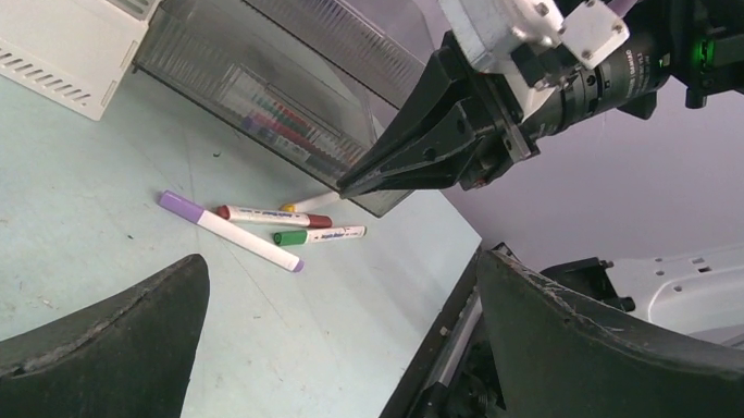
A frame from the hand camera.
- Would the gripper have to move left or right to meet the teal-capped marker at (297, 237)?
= left
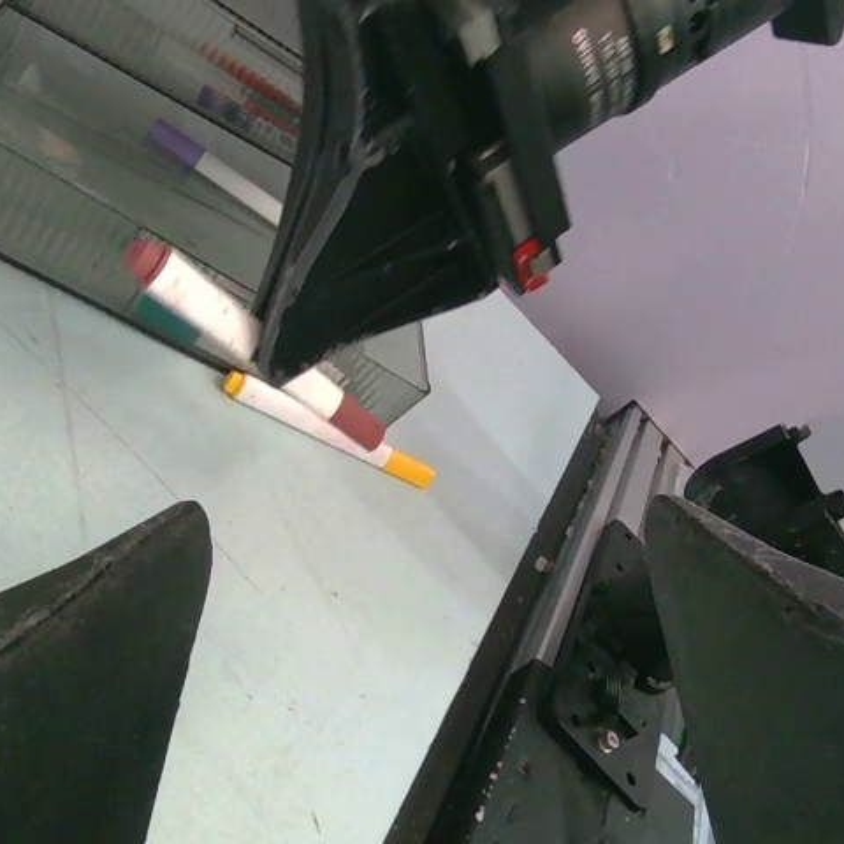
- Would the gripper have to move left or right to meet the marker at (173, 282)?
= left
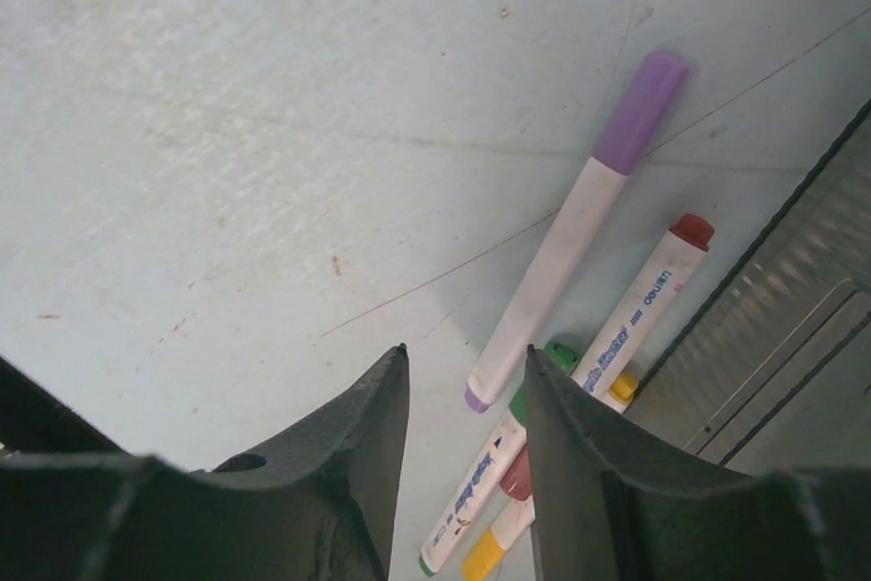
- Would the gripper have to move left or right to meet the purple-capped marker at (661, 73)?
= right
